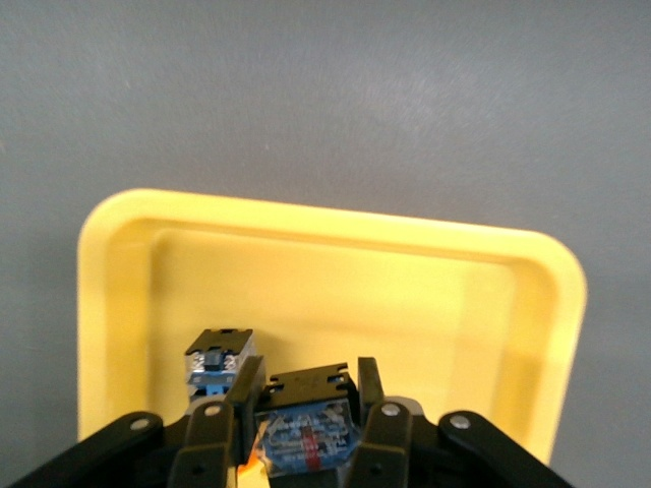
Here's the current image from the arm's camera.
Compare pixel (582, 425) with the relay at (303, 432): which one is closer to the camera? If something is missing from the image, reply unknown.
relay at (303, 432)
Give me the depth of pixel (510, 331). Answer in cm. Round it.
24
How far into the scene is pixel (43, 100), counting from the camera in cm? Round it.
22
